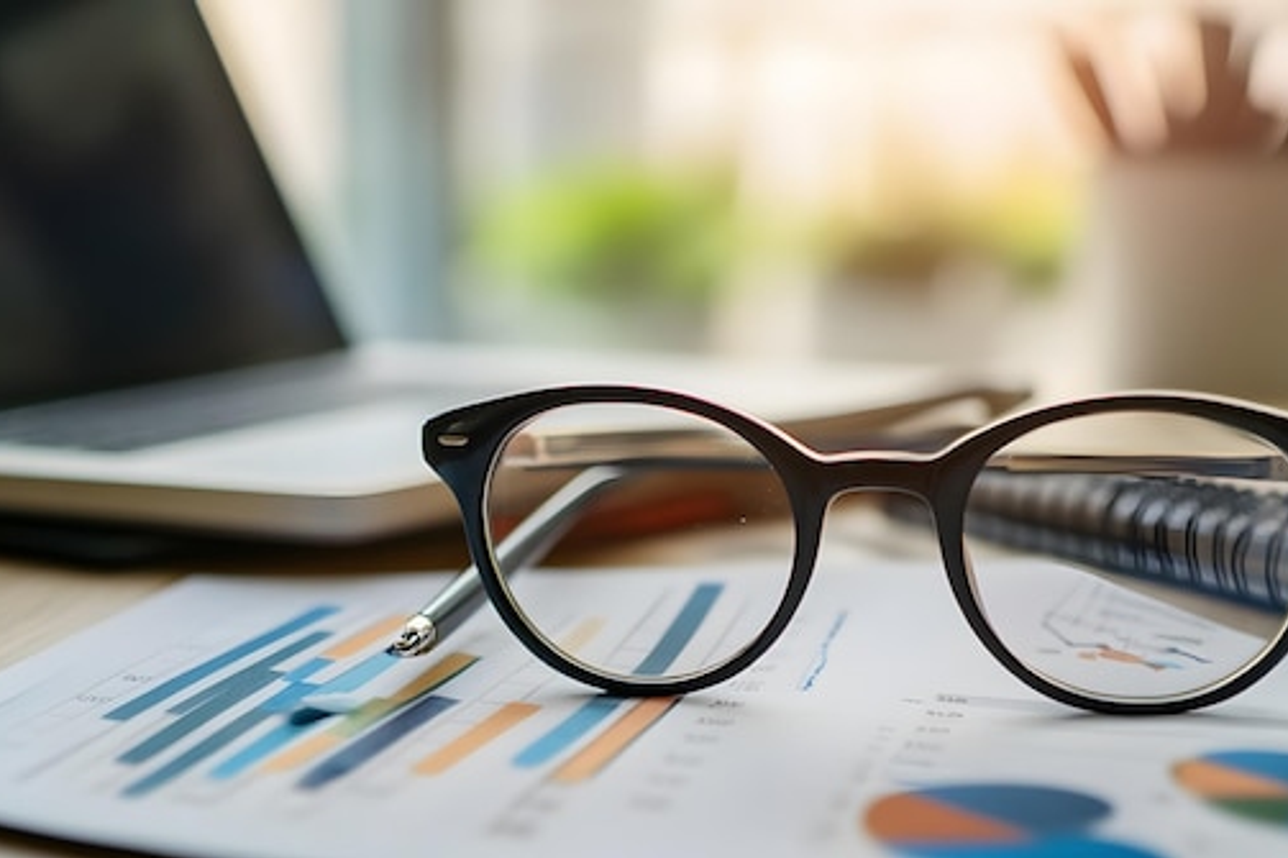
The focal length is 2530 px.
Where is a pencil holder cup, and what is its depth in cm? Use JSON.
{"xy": [1217, 275], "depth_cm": 69.2}
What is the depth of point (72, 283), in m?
0.601
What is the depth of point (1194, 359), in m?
0.697
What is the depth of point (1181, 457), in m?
0.449
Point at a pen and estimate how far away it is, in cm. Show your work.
Pixel: (508, 559)
Edge pixels: (393, 654), (615, 467)
Size in pixels = √((615 - 393)² + (654 - 467)²) = 290 px
Real size ≈ 5.4 cm
Distance = focal length · real size / size in pixels = 2530 · 5.4 / 290 = 47.1 cm
